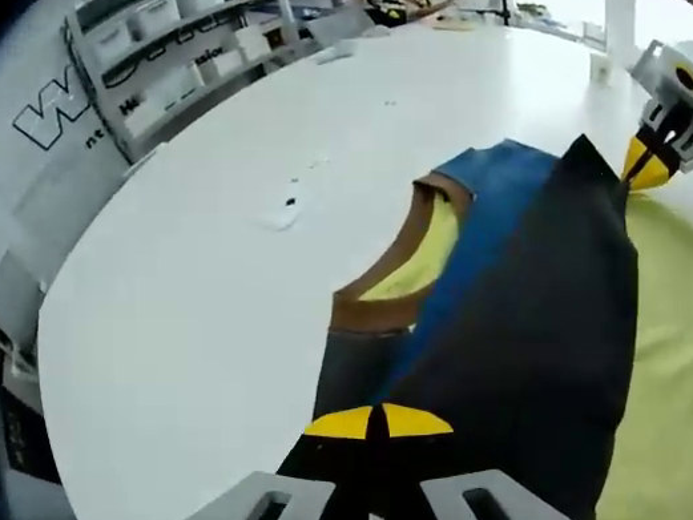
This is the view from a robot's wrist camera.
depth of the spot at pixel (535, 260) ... 15.7 centimetres
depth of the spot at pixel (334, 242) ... 21.7 centimetres
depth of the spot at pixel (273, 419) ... 14.6 centimetres
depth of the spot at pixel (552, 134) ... 25.3 centimetres
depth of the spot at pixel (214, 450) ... 13.9 centimetres
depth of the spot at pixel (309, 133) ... 35.4 centimetres
